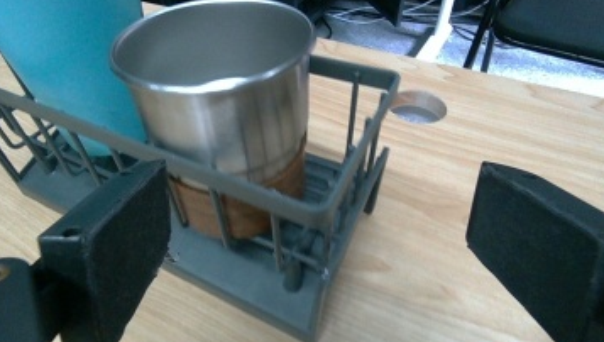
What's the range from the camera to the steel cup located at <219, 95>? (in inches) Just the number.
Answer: 4.4
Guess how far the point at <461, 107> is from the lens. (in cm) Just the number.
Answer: 32.5
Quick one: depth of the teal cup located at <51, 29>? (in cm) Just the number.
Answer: 15.0
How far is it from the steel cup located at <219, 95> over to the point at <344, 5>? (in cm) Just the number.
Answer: 209.1
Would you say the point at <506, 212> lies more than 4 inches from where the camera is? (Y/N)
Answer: N
